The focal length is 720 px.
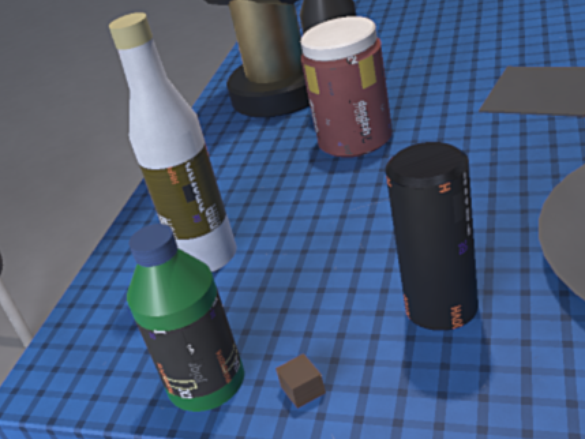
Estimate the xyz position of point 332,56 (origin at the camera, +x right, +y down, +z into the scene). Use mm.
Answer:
(37, -156, 704)

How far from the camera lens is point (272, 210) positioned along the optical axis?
0.72 metres

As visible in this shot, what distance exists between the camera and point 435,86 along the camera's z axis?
861 mm

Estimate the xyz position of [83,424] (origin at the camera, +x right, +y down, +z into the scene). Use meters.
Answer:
(-0.158, 0.156, 0.527)

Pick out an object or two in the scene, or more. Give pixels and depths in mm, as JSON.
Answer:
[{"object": "tile", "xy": [544, 90], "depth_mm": 796}, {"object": "can", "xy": [434, 233], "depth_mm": 485}, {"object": "bottle", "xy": [172, 149], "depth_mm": 581}]

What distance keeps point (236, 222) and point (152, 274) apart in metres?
0.25

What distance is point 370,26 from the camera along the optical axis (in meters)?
0.72

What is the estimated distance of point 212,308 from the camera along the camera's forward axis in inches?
19.07

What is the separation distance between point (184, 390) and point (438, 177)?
0.23 metres

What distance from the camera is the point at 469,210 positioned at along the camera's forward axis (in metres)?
0.49

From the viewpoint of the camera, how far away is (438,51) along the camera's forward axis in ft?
3.08

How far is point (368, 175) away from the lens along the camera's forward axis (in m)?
0.73

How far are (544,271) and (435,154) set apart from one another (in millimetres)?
155

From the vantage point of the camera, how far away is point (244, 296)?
0.62 meters
